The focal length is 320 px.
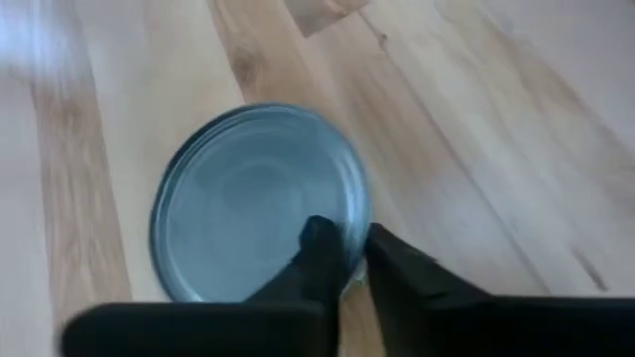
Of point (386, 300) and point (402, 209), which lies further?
point (402, 209)

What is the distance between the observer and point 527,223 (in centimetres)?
11.0

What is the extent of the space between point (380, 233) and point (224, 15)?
135 millimetres

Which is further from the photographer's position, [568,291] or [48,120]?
[48,120]

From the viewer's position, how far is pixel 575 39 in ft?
0.401

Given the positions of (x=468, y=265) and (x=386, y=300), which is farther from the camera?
(x=468, y=265)

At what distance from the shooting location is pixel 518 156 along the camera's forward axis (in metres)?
0.116

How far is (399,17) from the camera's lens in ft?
0.459

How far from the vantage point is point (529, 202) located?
112 mm

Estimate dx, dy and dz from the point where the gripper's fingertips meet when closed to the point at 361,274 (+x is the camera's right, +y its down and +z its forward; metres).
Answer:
(0.003, 0.015, 0.004)

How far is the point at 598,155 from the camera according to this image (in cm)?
11.1

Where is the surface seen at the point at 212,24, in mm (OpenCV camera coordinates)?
(-55, -78, 160)

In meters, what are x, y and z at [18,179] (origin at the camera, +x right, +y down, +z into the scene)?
(-0.153, 0.000, 0.161)

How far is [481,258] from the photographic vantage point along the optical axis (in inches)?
4.36

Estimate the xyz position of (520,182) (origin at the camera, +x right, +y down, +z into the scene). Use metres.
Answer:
(0.071, 0.001, 0.114)

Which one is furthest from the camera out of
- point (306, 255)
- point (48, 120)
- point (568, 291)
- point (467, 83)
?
point (48, 120)

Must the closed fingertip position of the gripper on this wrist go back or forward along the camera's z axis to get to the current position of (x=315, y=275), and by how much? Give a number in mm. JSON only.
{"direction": "back", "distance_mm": 41}

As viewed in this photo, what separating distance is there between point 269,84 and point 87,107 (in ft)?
0.323

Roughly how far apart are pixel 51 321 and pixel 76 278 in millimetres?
20

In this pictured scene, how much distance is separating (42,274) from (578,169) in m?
0.224

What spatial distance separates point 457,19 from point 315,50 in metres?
0.062

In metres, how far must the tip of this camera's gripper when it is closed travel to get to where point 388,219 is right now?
0.018

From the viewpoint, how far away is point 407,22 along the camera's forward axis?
139 millimetres

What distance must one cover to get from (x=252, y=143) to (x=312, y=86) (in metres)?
0.040

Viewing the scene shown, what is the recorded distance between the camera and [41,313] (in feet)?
0.457

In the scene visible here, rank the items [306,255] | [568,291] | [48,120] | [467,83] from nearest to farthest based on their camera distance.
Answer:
[306,255] → [568,291] → [467,83] → [48,120]

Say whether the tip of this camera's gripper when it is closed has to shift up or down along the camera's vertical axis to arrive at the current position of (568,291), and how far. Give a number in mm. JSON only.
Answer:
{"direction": "down", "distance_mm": 18}
